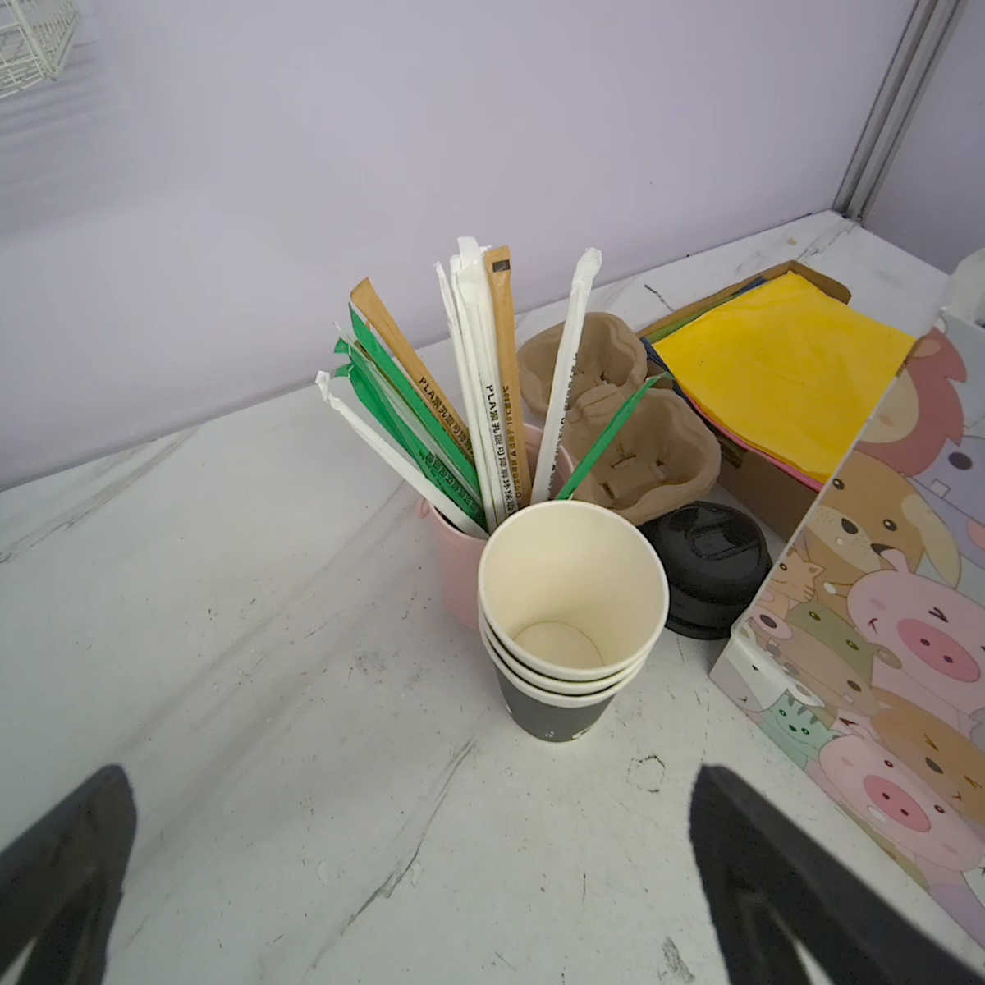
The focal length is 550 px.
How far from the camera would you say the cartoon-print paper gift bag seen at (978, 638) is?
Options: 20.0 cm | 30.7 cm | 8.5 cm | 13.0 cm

20.0 cm

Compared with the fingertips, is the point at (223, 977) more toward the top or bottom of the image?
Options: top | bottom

bottom

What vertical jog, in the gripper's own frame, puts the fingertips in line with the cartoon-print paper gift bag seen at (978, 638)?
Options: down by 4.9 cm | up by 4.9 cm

down by 4.9 cm

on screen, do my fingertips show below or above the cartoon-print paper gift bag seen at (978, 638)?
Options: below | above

below

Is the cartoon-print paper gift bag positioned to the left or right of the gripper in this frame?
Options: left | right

right

